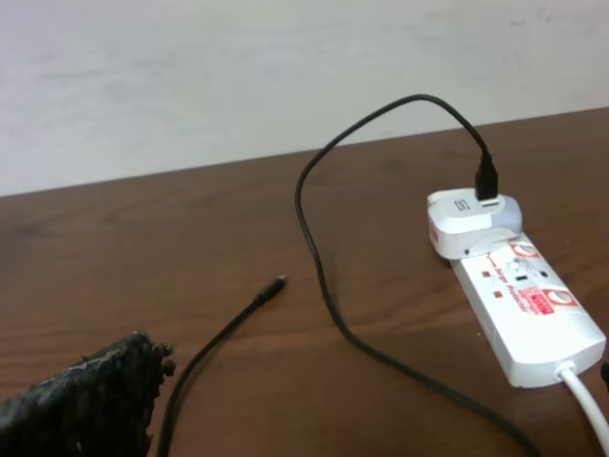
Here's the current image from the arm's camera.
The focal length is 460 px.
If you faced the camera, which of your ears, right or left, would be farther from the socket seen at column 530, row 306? right
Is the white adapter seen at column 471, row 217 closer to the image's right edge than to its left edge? yes
